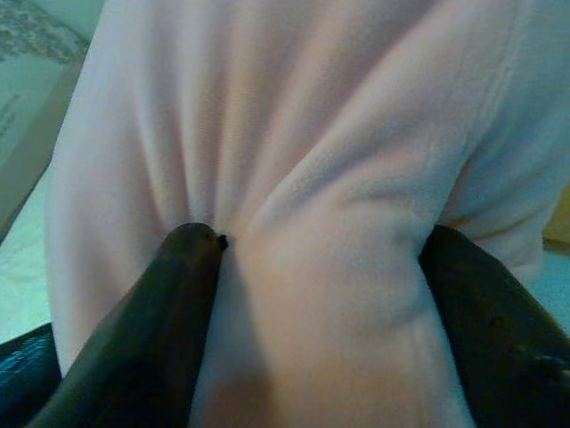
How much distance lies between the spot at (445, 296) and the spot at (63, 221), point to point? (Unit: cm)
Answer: about 10.0 centimetres
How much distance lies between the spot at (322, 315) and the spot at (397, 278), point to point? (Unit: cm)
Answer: about 1.7 centimetres
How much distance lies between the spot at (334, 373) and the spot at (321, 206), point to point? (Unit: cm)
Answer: about 3.4 centimetres
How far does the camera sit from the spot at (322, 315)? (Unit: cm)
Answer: about 7.3 centimetres
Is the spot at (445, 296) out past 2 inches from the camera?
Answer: yes
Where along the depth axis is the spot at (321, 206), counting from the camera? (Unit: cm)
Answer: about 7.9 centimetres
